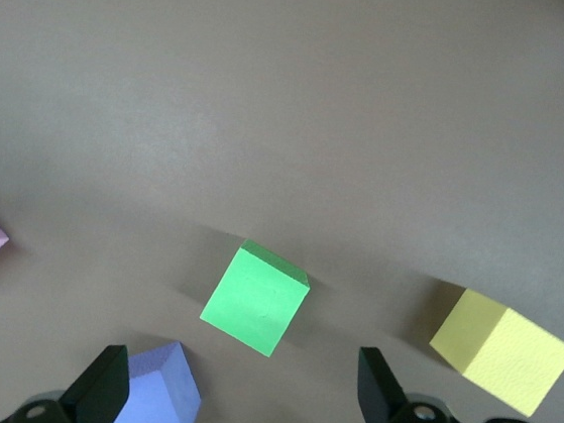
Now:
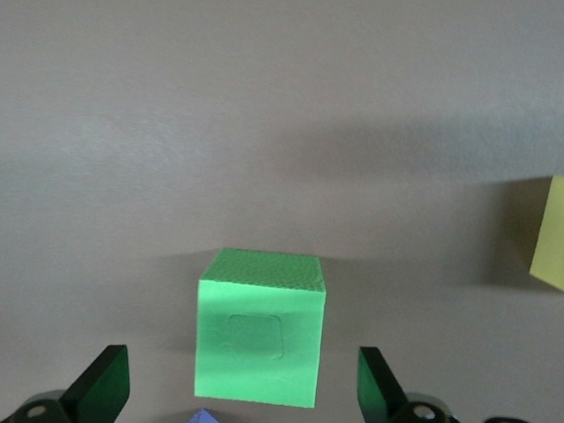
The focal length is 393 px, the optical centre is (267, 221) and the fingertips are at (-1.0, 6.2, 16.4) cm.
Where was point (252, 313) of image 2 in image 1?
[260, 282]
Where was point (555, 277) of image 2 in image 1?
[446, 352]
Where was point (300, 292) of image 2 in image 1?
[295, 282]
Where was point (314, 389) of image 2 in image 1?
[274, 346]
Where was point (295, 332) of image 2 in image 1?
[280, 305]
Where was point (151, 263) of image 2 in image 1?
[197, 227]
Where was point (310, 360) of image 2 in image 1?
[280, 327]
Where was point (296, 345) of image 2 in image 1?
[276, 314]
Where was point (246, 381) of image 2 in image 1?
[236, 322]
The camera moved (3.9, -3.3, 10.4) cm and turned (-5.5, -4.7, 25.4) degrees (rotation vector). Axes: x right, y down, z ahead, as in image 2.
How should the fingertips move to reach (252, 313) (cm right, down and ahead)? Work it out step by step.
Match in image 1: (260, 282)
Lens distortion: small
With the camera's turn undone = (260, 282) rotated by (5.5, 4.7, -25.4) degrees = (310, 235)
Shift in y = 235 - 313 = -78 px
Pixels from centre = 235 - 221 = 14 px
Depth = (focal length × move down - pixels from centre × move ahead) / shift = (393 × (-3.3) - 14 × 10.4) / (-78) = (-1296.9 - 145.6) / (-78) = -1442.5 / (-78) = 18.5 cm
Right of the camera = (x - centre x) × depth / focal length = (252 - 267) × 18.5 / 393 = -0.7 cm
Down from the camera = (y - centre y) × depth / focal length = (313 - 221) × 18.5 / 393 = 4.3 cm
From the fingertips = (right, down, depth) - fingertips = (-0.7, 4.3, 18.5) - (-1.0, 6.2, 16.4) = (0.3, -1.9, 2.1) cm
Between the fingers? no
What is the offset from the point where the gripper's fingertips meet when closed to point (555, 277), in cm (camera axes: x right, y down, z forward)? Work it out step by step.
Match in image 1: (446, 352)
Lens distortion: small
With the camera's turn undone = (446, 352) rotated by (5.5, 4.7, -25.4) degrees = (515, 219)
Shift in y = 219 - 277 = -58 px
Pixels from centre = 219 - 221 = -2 px
Depth = (focal length × move down - pixels from centre × move ahead) / shift = (393 × (-3.3) - (-2) × 10.4) / (-58) = (-1296.9 - (-20.8)) / (-58) = -1276.1 / (-58) = 22.0 cm
Right of the camera ≈ 16.3 cm
Down from the camera ≈ 3.2 cm
From the fingertips = (right, down, depth) - fingertips = (16.3, 3.2, 22.0) - (-1.0, 6.2, 16.4) = (17.3, -3.0, 5.6) cm
Between the fingers? no
